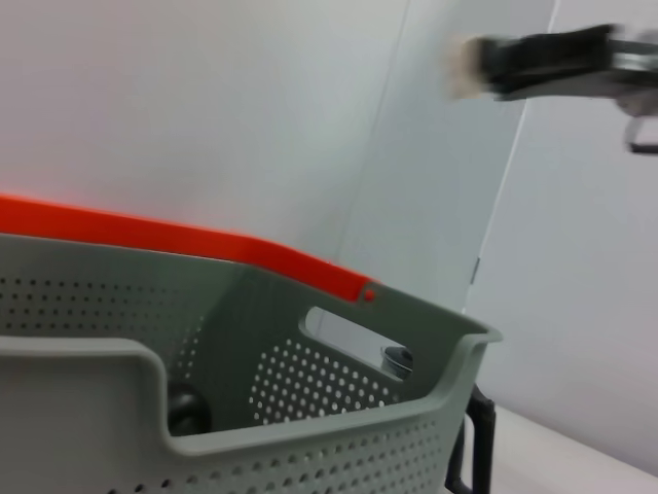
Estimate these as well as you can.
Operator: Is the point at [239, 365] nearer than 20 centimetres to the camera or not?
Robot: No
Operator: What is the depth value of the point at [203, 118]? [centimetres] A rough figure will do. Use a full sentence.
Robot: The distance from the camera to the point at [203, 118] is 50 centimetres.
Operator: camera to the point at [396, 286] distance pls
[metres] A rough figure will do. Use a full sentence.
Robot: The camera sees the point at [396, 286] at a depth of 0.81 metres.
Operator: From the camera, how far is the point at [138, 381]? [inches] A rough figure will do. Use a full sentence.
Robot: The depth of the point at [138, 381] is 8 inches.
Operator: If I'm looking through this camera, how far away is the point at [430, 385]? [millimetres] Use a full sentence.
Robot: Along the camera's viewing axis, the point at [430, 385] is 442 millimetres out.
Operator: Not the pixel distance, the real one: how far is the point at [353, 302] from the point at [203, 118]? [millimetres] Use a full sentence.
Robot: Measured in 3D, the distance from the point at [353, 302] to the point at [203, 118] is 188 millimetres.
